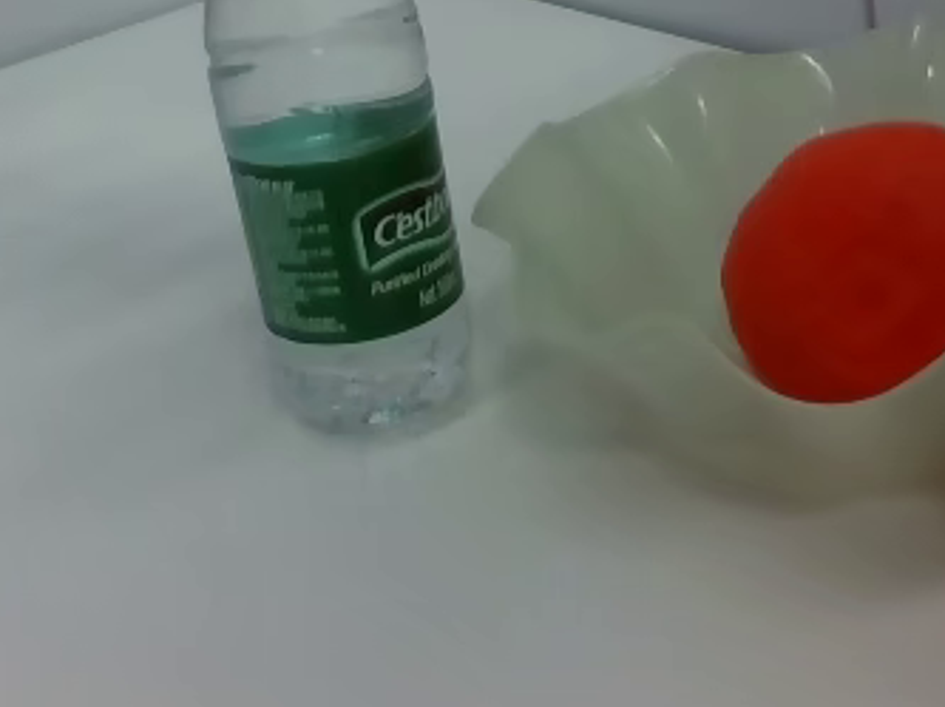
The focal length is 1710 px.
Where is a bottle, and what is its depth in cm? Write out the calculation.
Position in the image: (319, 63)
Edges: (219, 123), (428, 81)
Apparent size = √((428 - 219)² + (123 - 81)²) = 213 px
Actual size ≈ 5.8 cm
Distance = focal length · actual size / apparent size = 1710 · 5.8 / 213 = 46.6 cm
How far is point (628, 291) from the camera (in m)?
0.504
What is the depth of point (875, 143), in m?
0.435
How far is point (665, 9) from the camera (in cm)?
76.2
